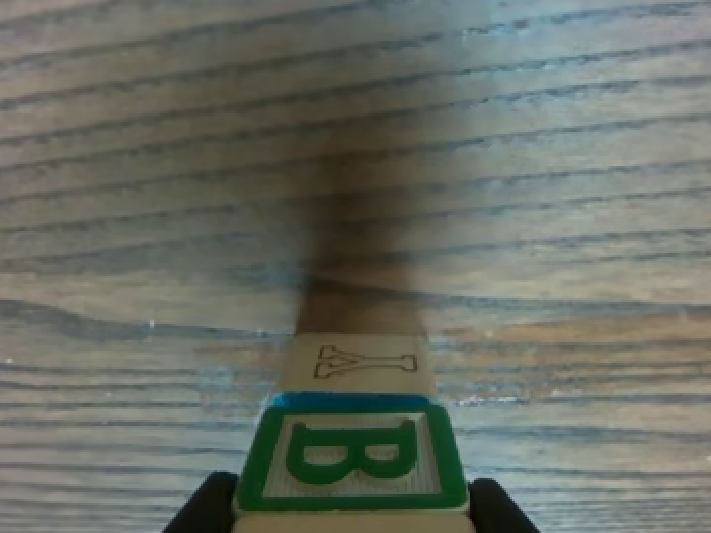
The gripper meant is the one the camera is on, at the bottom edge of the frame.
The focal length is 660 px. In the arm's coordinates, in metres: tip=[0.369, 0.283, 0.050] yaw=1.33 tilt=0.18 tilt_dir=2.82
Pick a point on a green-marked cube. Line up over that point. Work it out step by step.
Green-marked cube: pixel (363, 454)
Spot straight below the gripper: (370, 365)
Error right in the image ≈ -0.001 m
Error up in the image ≈ 0.009 m, ignoring height (the point only appears below the landing spot because of the viewpoint)
Image right, in the arm's axes = (cos(yaw), sin(yaw)) = (cos(1.33), sin(1.33)) = (0.238, 0.971)
Image up, in the arm's axes = (-sin(yaw), cos(yaw)) = (-0.971, 0.238)
Move = error right × image right + error up × image up = -0.001 × (0.238, 0.971) + 0.009 × (-0.971, 0.238) = (-0.009, 0.001) m
Target = tip + move = (0.369, 0.283) + (-0.009, 0.001) = (0.360, 0.284) m
Length of the move = √((-0.009)² + 0.001²) = 0.009 m
Lined up before moving (within 0.02 m)? 0.009 < 0.02, so yes
